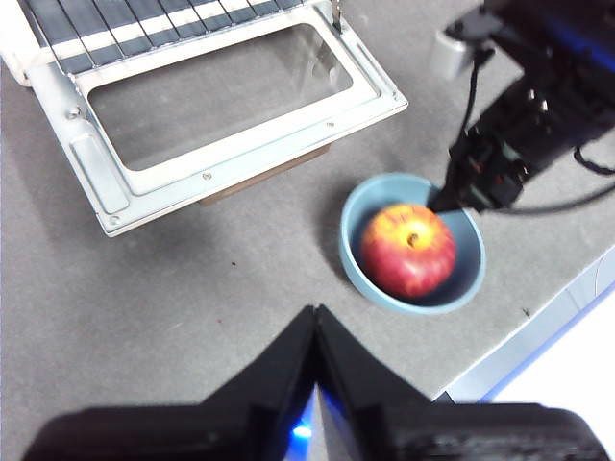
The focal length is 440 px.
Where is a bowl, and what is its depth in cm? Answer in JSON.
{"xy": [387, 189], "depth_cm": 36.9}
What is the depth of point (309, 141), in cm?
37.8
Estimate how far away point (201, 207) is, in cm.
38.3
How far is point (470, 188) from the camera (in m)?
0.331
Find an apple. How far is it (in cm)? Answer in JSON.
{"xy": [408, 249], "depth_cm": 33.4}
